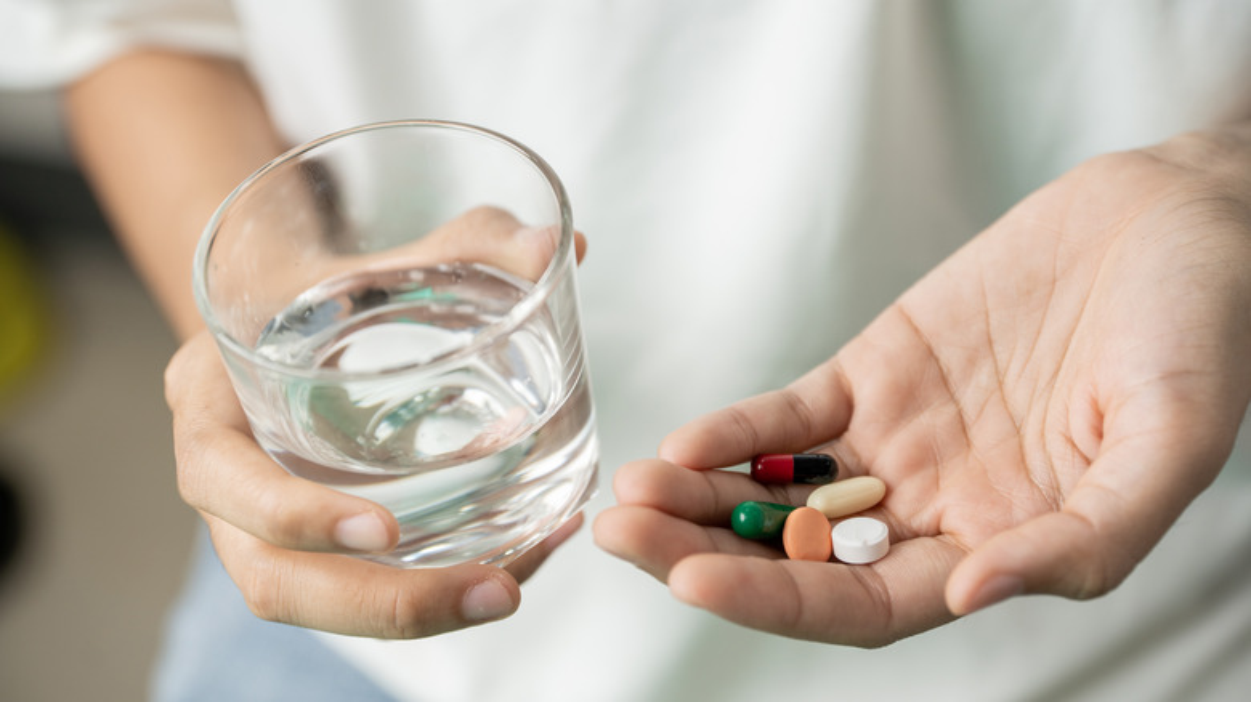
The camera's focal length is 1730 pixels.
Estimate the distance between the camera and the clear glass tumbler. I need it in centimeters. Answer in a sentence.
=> It's about 39.3 cm away.
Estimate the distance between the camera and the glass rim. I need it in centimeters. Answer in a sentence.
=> It's about 32.1 cm away.
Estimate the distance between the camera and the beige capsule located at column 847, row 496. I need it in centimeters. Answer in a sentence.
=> It's about 37.5 cm away.
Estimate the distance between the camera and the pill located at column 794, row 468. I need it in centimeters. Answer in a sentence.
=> It's about 38.4 cm away.
